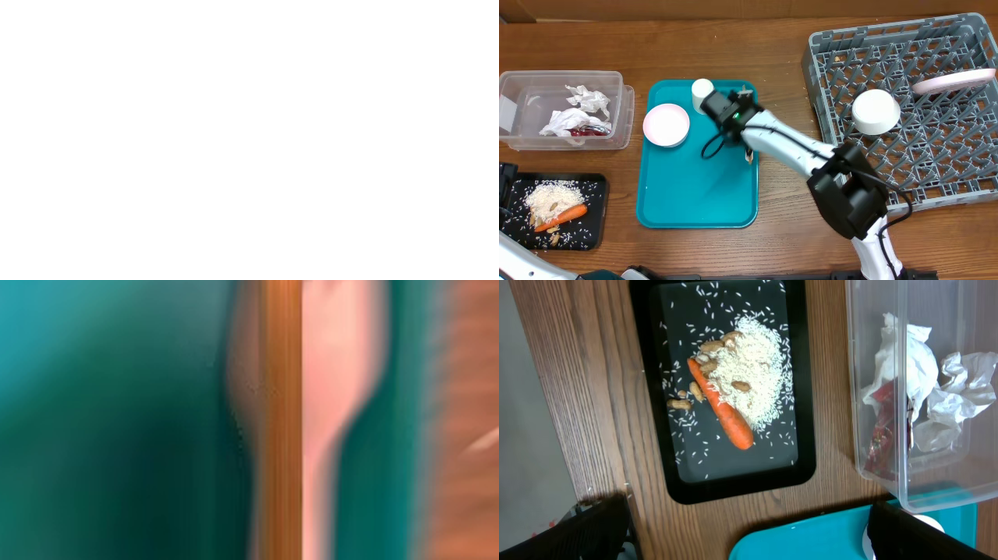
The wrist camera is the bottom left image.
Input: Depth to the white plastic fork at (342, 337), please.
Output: 122 millimetres.
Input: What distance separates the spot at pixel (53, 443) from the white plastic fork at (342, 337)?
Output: 63 millimetres.
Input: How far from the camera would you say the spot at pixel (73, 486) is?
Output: 122 millimetres.
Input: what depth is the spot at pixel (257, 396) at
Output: 122 millimetres.
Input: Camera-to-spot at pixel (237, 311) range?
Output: 122 millimetres.
